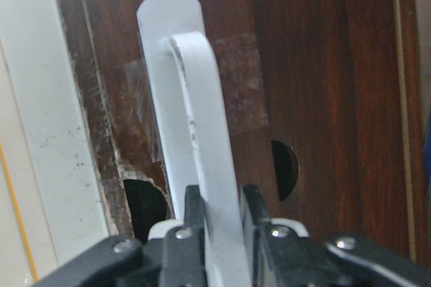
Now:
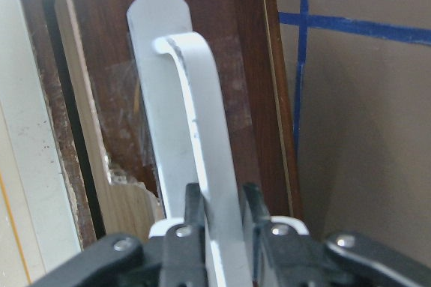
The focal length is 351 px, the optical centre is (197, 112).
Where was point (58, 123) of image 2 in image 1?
[97, 131]
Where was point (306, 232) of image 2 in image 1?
on the gripper
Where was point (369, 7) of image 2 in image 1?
out of view
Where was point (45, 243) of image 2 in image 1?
out of view
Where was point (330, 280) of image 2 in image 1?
on the gripper
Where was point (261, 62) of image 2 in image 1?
[384, 46]
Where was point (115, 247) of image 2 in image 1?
on the gripper
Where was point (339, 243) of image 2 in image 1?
on the gripper
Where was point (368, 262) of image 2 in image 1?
on the gripper
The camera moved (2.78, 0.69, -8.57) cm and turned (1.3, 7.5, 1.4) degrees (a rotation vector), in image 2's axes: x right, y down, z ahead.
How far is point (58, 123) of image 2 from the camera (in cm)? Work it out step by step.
Same point in image 1: (97, 131)
Lens distortion: small
Without the rotation = (97, 131) rotated by (-1.3, -7.5, -1.4) degrees = (46, 143)
Disparity in y = 143 - 123 = 20 px
Pixels from centre = 143 - 112 = 31 px
Depth = (focal length * move down - pixels from centre * move ahead) / disparity = (351 * 0.69 - 31 * (-8.57)) / 20 = (242.19 - (-265.67)) / 20 = 507.86 / 20 = 25.4 cm
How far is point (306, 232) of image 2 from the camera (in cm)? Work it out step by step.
Same point in image 1: it moves with the camera, so can't triangulate
Depth ≈ 11.0 cm
